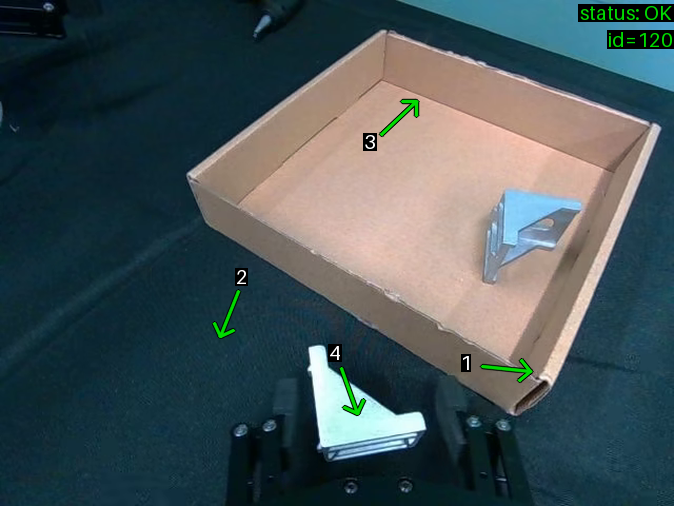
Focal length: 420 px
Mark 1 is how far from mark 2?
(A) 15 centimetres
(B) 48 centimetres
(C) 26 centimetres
(A)
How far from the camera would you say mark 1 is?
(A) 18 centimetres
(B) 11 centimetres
(A)
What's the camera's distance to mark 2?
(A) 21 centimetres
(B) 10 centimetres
(A)
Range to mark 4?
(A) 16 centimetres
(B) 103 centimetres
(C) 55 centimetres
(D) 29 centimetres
(A)
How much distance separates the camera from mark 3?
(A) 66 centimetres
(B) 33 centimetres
(B)
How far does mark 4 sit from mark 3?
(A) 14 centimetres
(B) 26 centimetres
(B)
